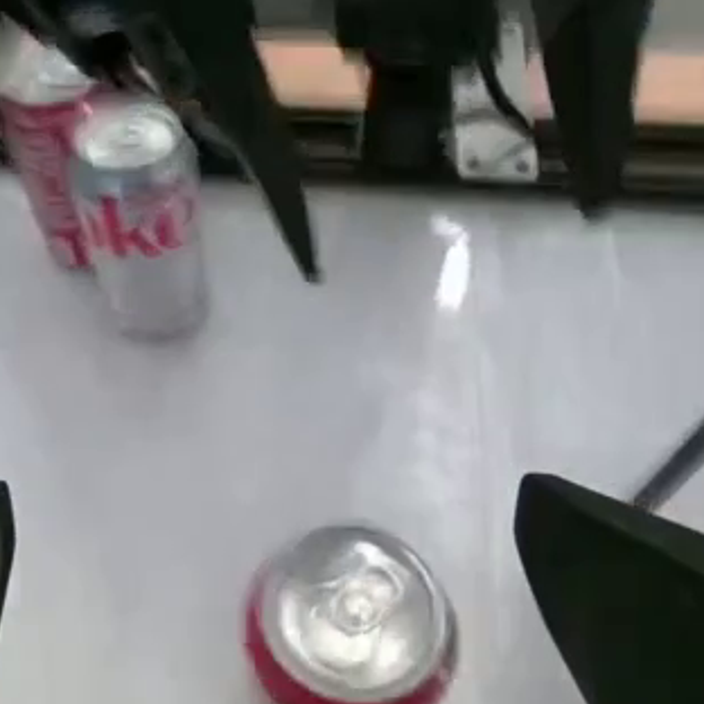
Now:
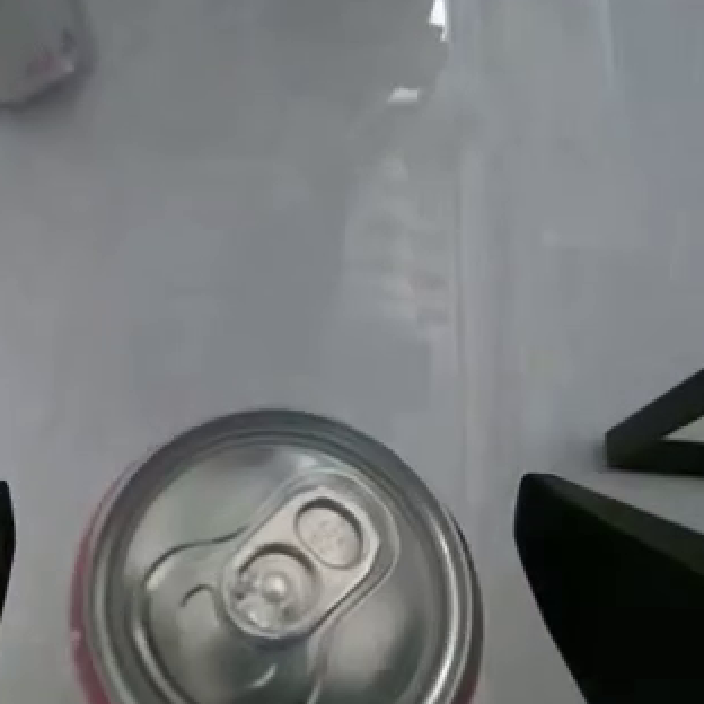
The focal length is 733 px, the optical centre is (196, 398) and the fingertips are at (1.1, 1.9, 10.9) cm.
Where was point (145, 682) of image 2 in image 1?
[289, 648]
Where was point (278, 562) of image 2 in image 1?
[356, 597]
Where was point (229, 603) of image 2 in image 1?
[333, 614]
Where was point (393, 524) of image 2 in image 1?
[410, 583]
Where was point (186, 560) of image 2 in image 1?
[312, 594]
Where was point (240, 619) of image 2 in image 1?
[339, 621]
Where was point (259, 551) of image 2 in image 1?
[347, 592]
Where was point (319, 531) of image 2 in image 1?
[374, 584]
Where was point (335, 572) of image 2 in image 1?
[381, 603]
